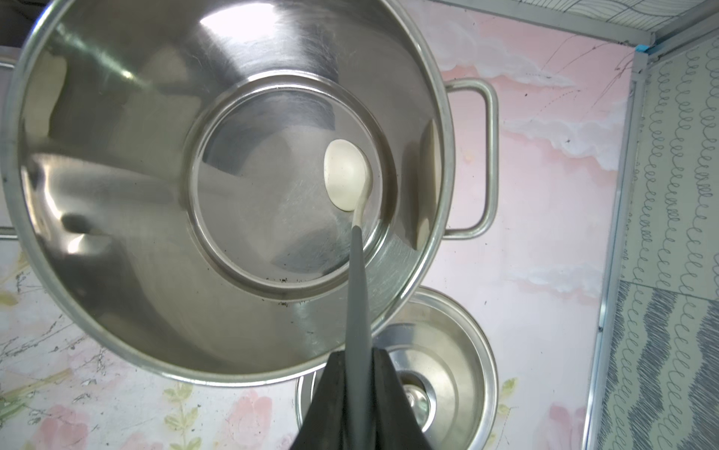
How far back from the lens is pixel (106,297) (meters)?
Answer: About 0.165 m.
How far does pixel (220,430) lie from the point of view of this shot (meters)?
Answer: Its depth is about 0.317 m.
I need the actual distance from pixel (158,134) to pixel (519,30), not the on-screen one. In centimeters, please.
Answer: It comes to 46.0 cm.
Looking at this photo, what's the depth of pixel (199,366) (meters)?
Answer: Estimated at 0.158 m.
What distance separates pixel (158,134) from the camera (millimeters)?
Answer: Estimated at 247 mm.
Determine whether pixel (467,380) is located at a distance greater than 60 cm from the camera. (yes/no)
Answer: no
